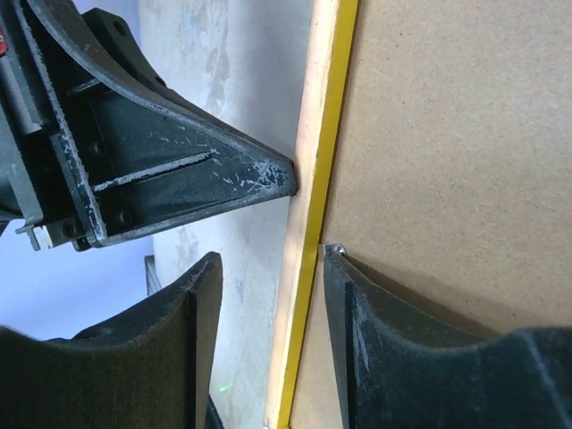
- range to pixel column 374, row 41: 13 cm
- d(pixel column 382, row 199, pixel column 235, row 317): 19 cm
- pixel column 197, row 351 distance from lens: 10 cm
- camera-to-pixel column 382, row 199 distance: 14 cm
